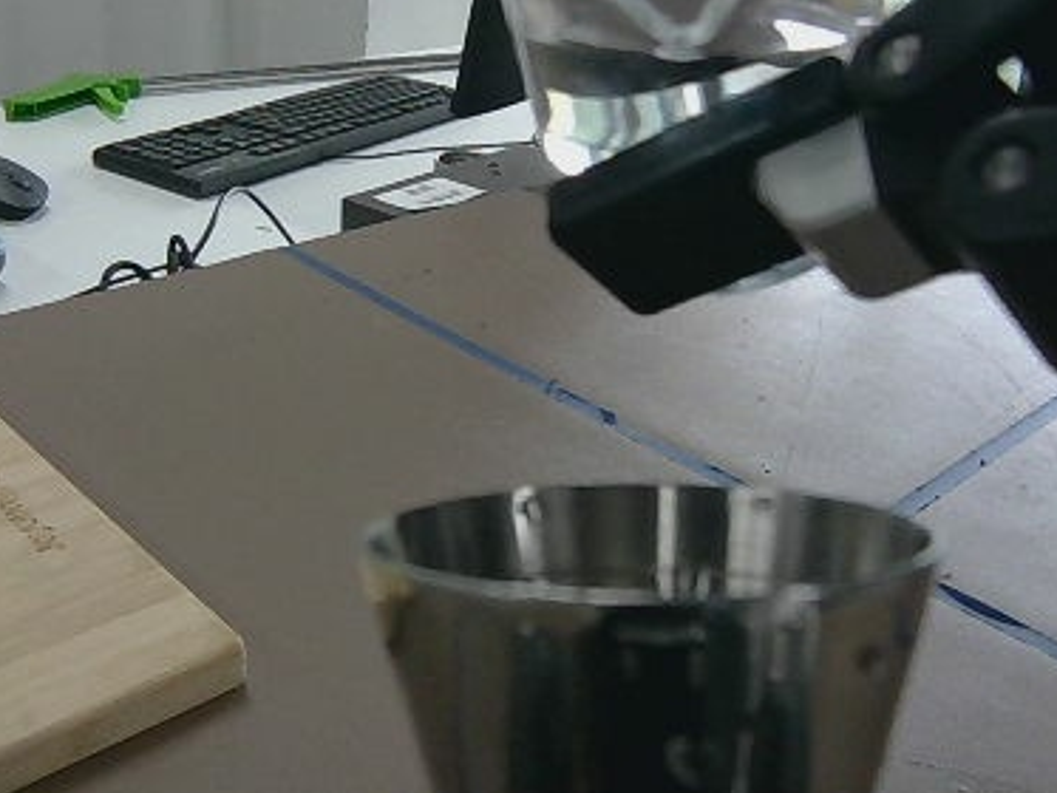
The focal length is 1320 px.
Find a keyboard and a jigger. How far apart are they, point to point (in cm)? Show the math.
Keyboard: pixel (239, 148), depth ≈ 124.1 cm
Jigger: pixel (650, 672), depth ≈ 9.3 cm
Gap in the image plane ≈ 32.7 cm
Depth gap = 124.1 − 9.3 = 114.8 cm
Straight-line distance = √(gap in the image plane² + depth gap²) = √(32.7² + 114.8²) = 119.4 cm
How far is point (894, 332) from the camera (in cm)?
75.2
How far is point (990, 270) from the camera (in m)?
0.115
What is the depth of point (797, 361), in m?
0.705
